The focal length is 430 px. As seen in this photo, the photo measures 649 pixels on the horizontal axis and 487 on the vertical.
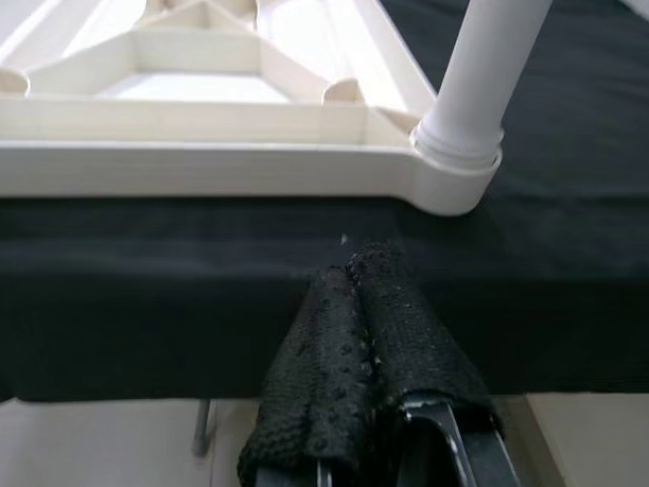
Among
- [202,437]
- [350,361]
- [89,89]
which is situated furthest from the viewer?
[202,437]

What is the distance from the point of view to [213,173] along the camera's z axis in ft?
0.66

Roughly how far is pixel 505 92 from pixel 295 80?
0.431 ft

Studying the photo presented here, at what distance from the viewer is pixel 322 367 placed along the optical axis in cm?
6.1

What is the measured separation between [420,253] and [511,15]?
0.341 feet

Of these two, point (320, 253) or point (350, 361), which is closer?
point (350, 361)

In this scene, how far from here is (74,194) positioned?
201mm

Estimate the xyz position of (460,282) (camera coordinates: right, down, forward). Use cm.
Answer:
(6.4, 1.8, 20.3)

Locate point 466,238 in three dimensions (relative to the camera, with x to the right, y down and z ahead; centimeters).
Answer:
(7.1, -0.3, 21.8)

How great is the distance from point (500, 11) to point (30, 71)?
0.23m

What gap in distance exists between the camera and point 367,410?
0.06m

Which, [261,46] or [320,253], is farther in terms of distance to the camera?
[261,46]

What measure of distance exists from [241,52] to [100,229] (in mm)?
154

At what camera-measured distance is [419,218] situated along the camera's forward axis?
0.738 ft

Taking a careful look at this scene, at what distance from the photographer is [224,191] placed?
21.2 centimetres

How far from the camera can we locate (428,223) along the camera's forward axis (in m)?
0.22

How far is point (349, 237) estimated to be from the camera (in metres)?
0.21

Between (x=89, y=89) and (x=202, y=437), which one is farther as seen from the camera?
(x=202, y=437)

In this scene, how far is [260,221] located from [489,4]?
0.13m

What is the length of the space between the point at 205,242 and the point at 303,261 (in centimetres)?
4.6

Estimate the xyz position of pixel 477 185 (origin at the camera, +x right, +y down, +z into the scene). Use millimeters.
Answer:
(74, -28, 210)

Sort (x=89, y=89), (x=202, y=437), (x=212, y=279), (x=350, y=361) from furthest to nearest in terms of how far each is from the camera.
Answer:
(x=202, y=437), (x=89, y=89), (x=212, y=279), (x=350, y=361)

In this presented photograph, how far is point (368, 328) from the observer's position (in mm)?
70
